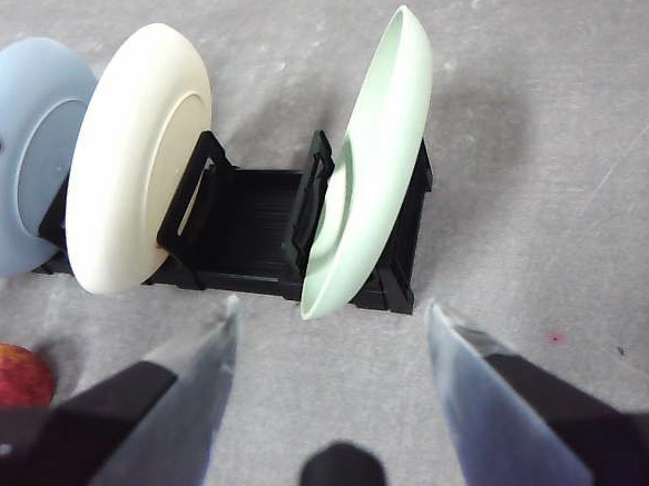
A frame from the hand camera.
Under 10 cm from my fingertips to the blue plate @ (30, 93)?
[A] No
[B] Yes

[A] No

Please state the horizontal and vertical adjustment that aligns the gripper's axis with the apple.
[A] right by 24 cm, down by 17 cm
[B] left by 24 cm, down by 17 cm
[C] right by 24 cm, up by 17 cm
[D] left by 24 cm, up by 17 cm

[B] left by 24 cm, down by 17 cm

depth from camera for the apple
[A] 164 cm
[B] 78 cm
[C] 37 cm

[C] 37 cm

